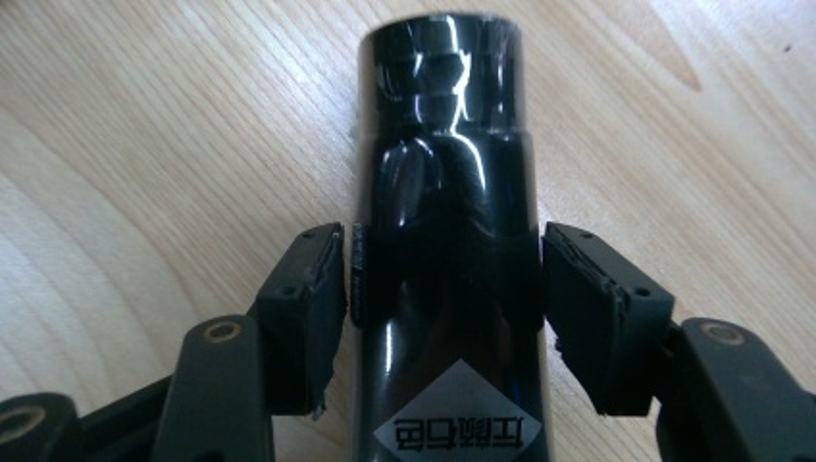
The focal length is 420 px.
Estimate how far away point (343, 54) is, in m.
0.114
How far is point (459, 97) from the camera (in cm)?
7.9
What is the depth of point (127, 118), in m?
0.108
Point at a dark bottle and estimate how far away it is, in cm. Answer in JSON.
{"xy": [445, 301], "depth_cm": 7.9}
